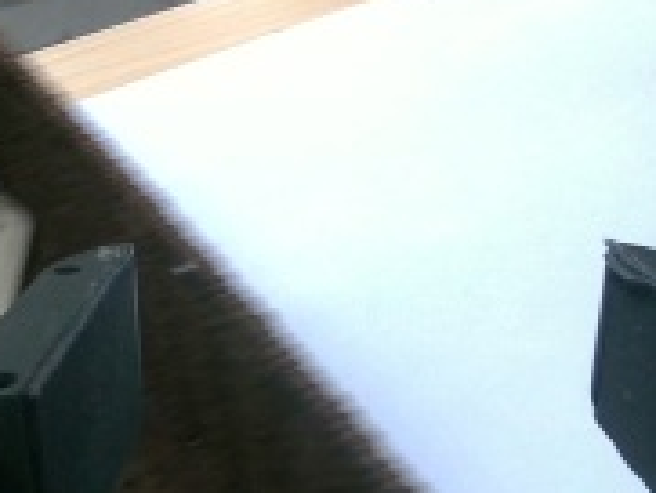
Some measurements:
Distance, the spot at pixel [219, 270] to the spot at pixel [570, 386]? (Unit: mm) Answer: 182 mm
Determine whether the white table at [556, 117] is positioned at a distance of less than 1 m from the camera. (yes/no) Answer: Yes
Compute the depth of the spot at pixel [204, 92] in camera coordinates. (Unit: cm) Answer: 44.5 cm
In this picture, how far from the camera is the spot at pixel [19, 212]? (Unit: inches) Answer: 13.2 in
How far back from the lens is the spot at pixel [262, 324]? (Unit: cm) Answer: 18.3 cm
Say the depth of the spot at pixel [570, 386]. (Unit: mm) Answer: 316 mm
